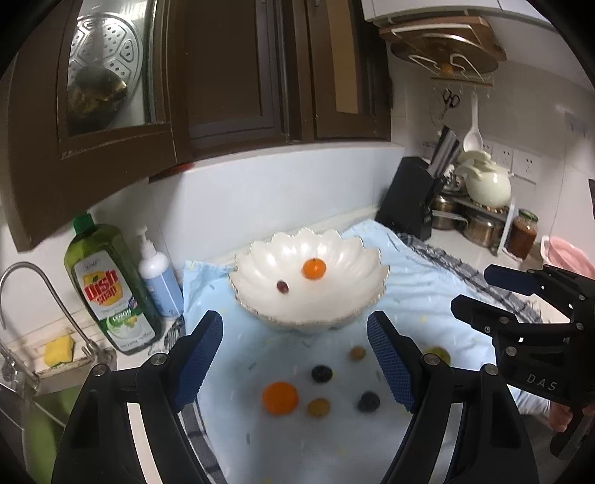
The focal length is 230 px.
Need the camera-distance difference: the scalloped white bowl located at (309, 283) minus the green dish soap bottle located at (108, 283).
~8.2in
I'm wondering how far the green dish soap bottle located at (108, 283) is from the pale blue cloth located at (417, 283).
~22.0in
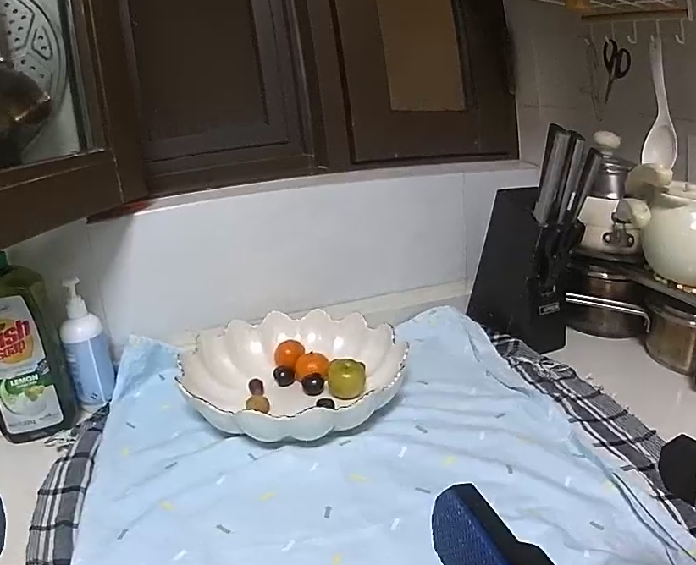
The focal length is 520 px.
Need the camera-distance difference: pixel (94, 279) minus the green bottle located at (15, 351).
~5.1in
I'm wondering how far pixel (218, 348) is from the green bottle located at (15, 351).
~10.8in
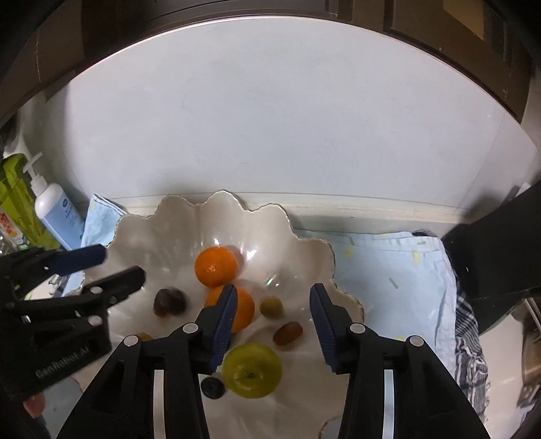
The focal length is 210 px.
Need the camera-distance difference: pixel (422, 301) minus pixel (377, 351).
~5.2in
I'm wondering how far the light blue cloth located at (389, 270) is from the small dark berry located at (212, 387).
~9.0in
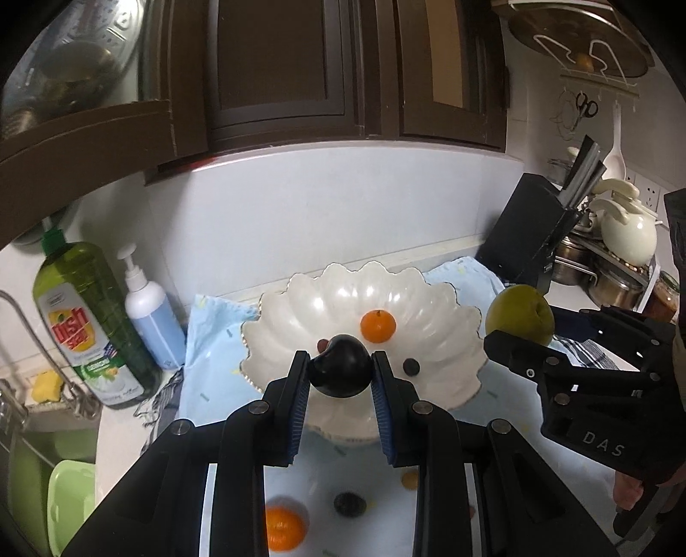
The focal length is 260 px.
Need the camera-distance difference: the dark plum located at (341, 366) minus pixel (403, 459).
~1.8in
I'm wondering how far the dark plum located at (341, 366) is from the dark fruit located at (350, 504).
~6.3in
